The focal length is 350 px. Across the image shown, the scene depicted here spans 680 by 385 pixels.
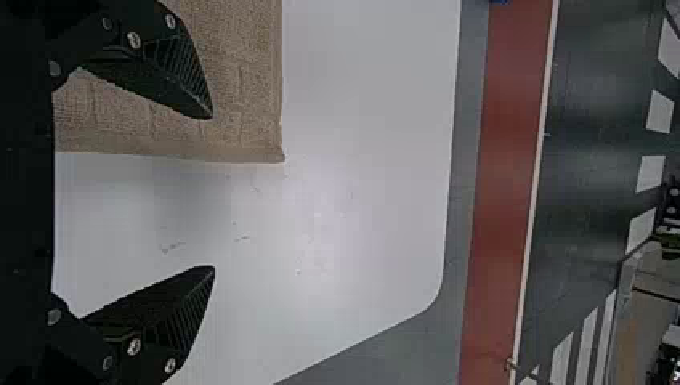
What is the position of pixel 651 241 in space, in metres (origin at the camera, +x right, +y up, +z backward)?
(5.636, -0.927, -6.344)

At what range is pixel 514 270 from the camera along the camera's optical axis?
261.0cm

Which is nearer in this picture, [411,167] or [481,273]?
[411,167]

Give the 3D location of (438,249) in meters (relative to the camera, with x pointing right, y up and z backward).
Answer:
(0.117, -0.073, -0.437)

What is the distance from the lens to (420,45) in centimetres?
36.6

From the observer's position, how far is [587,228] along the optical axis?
12.312 feet

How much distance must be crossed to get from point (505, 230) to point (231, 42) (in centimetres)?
251.7

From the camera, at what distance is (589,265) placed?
4014mm

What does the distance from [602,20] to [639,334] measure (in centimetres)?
642.1

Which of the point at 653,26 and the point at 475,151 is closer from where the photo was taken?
the point at 475,151

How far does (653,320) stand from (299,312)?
10.133 m

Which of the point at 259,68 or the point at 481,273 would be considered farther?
the point at 481,273

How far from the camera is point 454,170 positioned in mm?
1882

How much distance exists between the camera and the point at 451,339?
2.106 metres

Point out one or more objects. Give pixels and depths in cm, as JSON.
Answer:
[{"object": "towel", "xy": [241, 72], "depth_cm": 23.9}]

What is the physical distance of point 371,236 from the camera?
0.356 metres

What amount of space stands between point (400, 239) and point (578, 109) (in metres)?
3.419

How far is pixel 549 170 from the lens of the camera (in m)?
2.795
